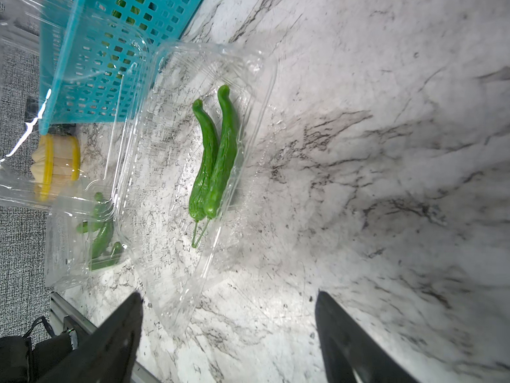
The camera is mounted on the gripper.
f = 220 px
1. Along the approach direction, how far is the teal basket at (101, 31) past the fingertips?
Approx. 18.3 cm.
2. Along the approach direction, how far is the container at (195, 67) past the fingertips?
Approx. 20.3 cm.
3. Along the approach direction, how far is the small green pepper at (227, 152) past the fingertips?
Approx. 10.0 cm.
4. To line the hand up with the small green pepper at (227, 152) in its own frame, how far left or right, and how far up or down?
0.2 cm to the left; 3.1 cm up.
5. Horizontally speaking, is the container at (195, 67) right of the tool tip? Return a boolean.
False
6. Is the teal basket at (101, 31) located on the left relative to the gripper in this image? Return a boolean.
True
